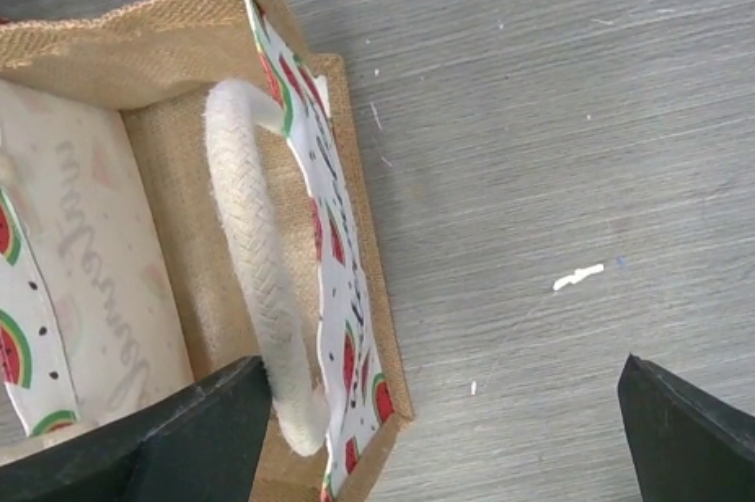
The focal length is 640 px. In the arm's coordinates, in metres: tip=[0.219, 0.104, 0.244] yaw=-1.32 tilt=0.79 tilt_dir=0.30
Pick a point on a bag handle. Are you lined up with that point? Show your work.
Bag handle: pixel (238, 147)
Spot straight below the gripper: (470, 292)
Error right in the image ~ -0.046 m
Error up in the image ~ 0.052 m
Image right, in the arm's axes = (cos(yaw), sin(yaw)) = (cos(-1.32), sin(-1.32)) = (0.248, -0.969)
Image up, in the arm's axes = (-sin(yaw), cos(yaw)) = (0.969, 0.248)
Move = error right * image right + error up * image up = -0.046 * (0.248, -0.969) + 0.052 * (0.969, 0.248) = (0.039, 0.057) m
New position = tip + move = (0.219, 0.104) + (0.039, 0.057) = (0.258, 0.161) m
Length of the move = sqrt(0.039**2 + 0.057**2) = 0.069 m
Lined up (within 0.02 m)? 0.069 >= 0.02, so no
